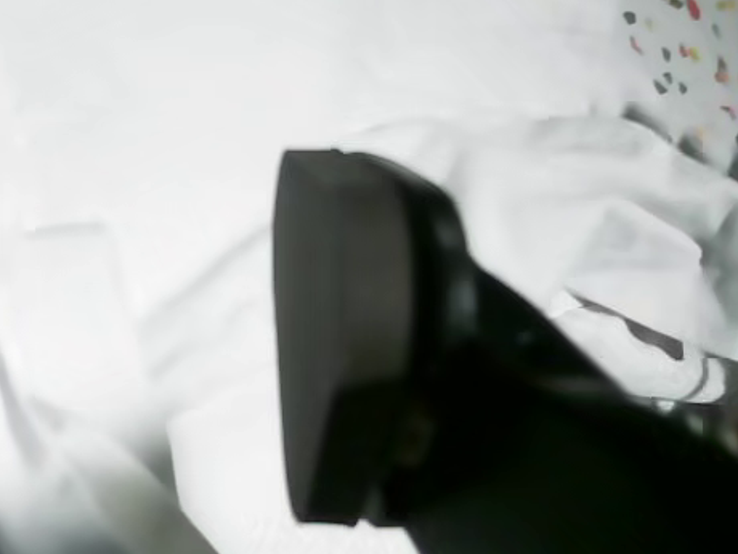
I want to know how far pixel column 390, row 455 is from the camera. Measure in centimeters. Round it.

Around 9cm

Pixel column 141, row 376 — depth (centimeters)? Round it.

Around 22cm

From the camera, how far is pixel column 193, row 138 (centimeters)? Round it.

Around 26cm

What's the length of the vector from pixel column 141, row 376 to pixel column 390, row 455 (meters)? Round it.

Around 0.14m

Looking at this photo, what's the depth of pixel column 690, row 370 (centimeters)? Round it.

Around 37cm

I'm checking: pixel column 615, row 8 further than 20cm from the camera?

Yes

